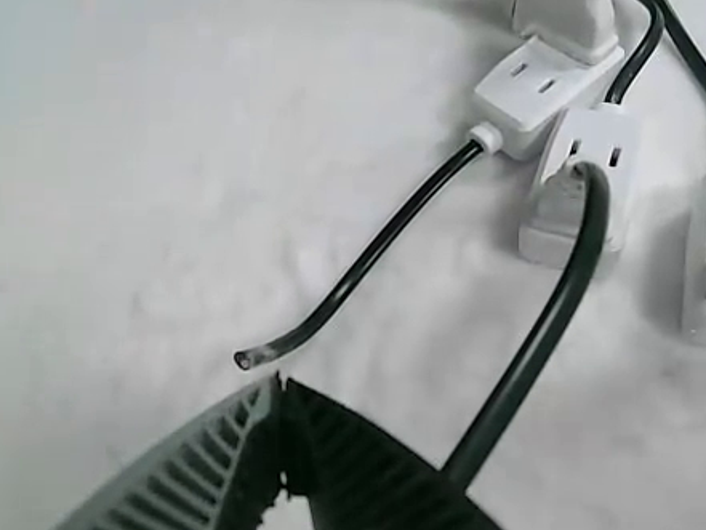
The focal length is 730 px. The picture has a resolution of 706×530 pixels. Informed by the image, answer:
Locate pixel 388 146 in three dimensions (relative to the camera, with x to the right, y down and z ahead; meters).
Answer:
(0.011, -0.039, 0.237)

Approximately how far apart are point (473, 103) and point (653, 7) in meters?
0.07

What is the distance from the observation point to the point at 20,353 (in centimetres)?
21.7

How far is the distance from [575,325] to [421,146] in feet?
0.24

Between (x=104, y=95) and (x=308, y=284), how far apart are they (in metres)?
0.11

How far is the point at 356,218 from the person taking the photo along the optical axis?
0.23 meters

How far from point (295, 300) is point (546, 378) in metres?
0.07

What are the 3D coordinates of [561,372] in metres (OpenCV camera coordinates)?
(0.055, 0.028, 0.197)

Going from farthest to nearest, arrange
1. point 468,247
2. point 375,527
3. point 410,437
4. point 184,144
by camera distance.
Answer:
point 184,144
point 468,247
point 410,437
point 375,527

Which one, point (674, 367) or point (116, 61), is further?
point (116, 61)

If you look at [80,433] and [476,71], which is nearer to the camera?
[80,433]

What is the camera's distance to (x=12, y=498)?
19.7 cm

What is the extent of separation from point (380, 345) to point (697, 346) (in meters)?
0.08

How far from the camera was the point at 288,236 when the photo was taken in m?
0.23

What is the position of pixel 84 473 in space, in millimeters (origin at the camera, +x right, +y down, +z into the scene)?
(-73, 57, 197)

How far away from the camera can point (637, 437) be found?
0.19 meters

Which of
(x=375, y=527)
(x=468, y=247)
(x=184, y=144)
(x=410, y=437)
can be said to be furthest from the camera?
(x=184, y=144)

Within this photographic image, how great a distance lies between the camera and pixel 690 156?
22.1 cm

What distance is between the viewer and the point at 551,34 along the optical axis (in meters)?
0.23

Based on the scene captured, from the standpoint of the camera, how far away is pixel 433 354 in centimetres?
20.3

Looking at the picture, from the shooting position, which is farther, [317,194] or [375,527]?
[317,194]

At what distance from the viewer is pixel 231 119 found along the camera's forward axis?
0.25m

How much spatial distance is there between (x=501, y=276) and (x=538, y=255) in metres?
0.01
